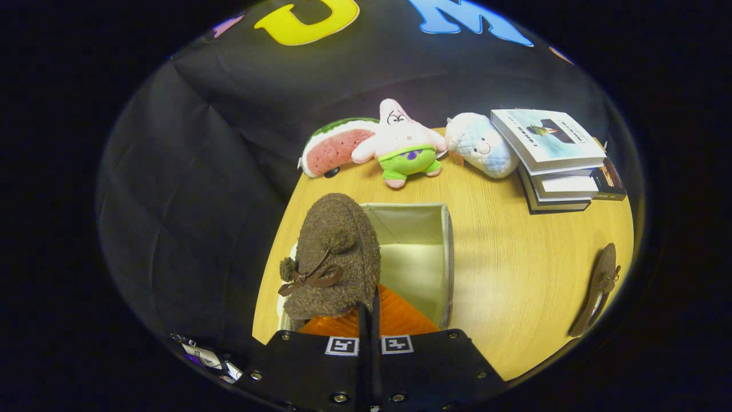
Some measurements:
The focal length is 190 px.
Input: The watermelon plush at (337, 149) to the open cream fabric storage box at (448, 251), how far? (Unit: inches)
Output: Approx. 16.4 inches
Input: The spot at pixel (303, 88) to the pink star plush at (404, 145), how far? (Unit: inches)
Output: Approx. 16.3 inches
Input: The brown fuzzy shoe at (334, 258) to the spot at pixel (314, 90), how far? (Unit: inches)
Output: Approx. 23.3 inches
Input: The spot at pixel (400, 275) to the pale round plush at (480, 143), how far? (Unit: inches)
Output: Approx. 12.9 inches
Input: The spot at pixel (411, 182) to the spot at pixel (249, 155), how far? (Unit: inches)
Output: Approx. 31.4 inches
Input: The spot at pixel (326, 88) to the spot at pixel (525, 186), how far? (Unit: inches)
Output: Approx. 23.7 inches
